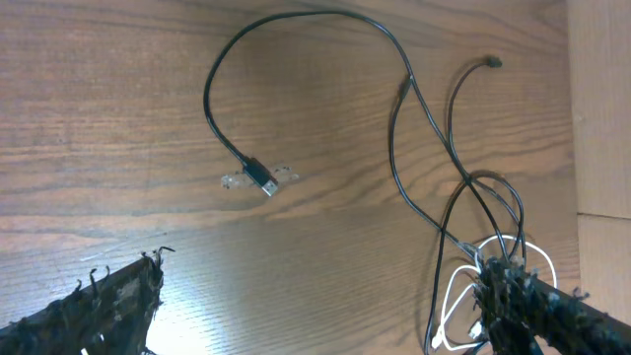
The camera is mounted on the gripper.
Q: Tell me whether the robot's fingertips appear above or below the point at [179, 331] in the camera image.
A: above
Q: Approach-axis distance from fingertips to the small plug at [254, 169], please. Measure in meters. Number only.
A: 0.232
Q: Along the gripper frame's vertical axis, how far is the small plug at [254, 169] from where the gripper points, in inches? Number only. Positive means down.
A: 2.4
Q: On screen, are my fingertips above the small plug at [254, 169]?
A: no
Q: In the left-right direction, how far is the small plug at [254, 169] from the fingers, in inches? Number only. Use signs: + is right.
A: -2.4
